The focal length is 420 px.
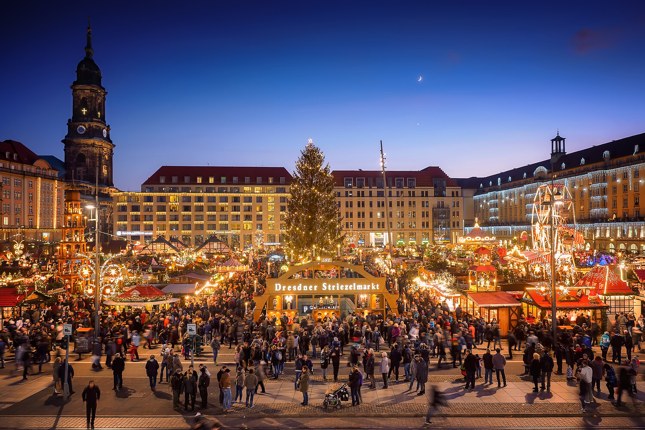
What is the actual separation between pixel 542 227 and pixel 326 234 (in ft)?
59.6

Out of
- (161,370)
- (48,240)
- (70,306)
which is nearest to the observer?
(161,370)

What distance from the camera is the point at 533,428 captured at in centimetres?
1130

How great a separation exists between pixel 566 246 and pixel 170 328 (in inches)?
955

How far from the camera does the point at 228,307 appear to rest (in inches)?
1033

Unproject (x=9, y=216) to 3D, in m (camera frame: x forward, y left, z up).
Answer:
(66.56, 49.76, -0.31)

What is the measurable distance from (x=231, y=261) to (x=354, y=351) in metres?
24.2

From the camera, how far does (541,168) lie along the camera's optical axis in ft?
240

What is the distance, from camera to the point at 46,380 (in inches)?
612

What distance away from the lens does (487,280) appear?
80.1 feet

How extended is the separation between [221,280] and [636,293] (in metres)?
27.9

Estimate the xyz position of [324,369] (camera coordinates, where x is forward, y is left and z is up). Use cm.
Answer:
(1554, -7, -574)

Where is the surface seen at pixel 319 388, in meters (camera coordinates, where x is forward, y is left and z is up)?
(14.57, 0.11, -6.06)

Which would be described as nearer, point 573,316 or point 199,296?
point 573,316

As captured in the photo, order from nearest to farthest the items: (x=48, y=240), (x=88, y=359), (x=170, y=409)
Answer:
(x=170, y=409) → (x=88, y=359) → (x=48, y=240)

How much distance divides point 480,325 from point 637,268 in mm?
22369

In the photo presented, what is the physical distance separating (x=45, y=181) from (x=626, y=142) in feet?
321

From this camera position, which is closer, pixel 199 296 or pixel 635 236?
pixel 199 296

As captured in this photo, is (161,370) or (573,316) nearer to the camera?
(161,370)

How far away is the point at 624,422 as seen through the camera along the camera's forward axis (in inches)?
458

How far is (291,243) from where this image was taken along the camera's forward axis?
39.1 m

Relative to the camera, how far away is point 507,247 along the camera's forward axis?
168 ft

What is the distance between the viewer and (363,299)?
24.6 m
